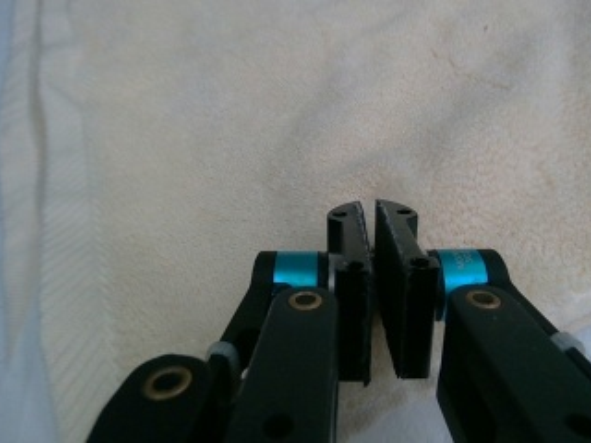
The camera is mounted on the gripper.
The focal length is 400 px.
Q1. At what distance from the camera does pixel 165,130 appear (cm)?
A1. Looks like 17.7 cm.

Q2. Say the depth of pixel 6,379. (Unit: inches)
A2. The camera is 4.9 in from pixel 6,379.

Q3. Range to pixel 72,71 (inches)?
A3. 8.1 in from the camera.

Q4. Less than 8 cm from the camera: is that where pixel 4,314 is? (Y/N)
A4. N

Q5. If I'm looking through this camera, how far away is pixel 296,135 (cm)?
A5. The camera is 16.9 cm from pixel 296,135.

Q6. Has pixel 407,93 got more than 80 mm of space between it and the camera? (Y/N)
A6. Y

